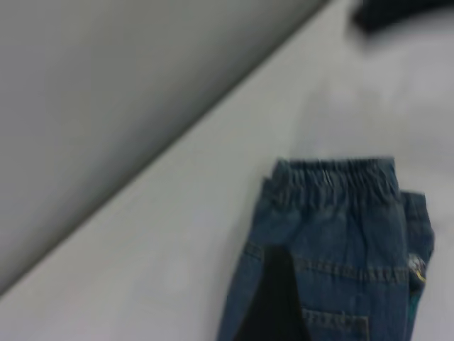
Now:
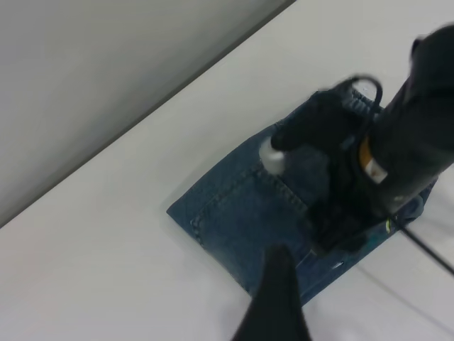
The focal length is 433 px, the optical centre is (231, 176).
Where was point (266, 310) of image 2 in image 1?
on the gripper
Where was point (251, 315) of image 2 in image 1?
on the gripper
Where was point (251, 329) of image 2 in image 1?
on the gripper
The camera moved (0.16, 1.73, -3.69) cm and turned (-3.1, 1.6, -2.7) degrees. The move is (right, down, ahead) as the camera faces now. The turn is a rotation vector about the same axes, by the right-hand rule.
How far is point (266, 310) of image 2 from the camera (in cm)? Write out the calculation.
In image 1: it moves with the camera, so can't triangulate
Estimated depth ≈ 9.2 cm
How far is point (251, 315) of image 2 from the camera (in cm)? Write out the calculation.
In image 1: it moves with the camera, so can't triangulate
Estimated depth ≈ 9.2 cm
